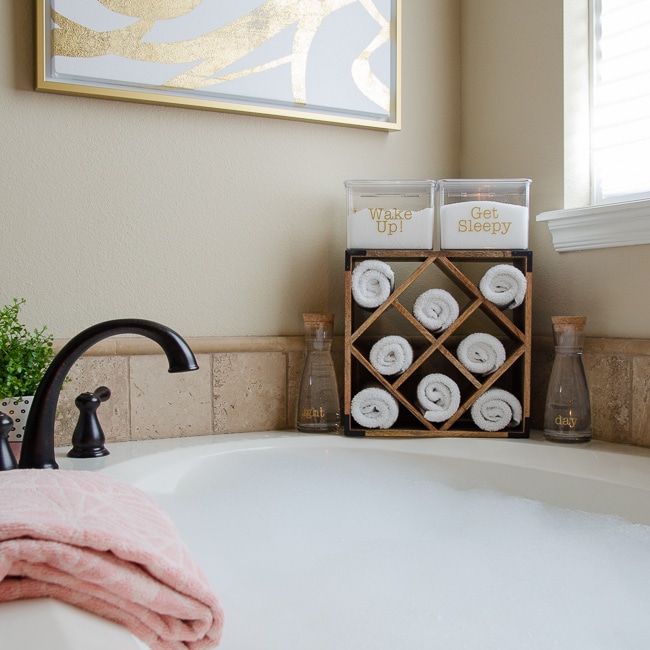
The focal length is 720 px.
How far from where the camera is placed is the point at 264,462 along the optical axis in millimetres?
1506

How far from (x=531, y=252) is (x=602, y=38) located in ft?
1.80

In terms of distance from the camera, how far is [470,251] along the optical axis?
1613 mm

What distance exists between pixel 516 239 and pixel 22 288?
108cm

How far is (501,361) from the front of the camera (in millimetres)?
1600

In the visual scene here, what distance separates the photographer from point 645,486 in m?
1.20

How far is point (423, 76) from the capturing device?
1.96 meters

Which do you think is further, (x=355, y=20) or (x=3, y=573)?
(x=355, y=20)

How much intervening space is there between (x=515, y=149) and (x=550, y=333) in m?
0.49

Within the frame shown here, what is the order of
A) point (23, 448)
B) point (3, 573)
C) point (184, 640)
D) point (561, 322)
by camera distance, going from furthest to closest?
point (561, 322) → point (23, 448) → point (184, 640) → point (3, 573)

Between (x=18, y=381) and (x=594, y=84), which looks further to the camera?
(x=594, y=84)

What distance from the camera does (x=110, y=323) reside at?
117 centimetres

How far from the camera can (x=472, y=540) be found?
4.06ft

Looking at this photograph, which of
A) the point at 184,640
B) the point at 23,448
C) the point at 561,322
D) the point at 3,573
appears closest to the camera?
the point at 3,573

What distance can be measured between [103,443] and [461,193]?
0.95 meters

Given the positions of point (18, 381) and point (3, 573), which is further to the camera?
point (18, 381)

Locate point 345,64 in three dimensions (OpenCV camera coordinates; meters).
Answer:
(0.05, -0.65, 1.80)

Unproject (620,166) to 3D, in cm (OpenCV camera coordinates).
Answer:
(67, -36, 162)

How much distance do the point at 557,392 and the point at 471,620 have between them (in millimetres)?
677

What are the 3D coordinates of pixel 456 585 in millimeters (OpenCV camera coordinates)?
(199, 394, 1087)

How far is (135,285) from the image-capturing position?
1.61 meters

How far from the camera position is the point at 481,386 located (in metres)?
1.60

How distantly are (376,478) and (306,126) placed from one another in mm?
886
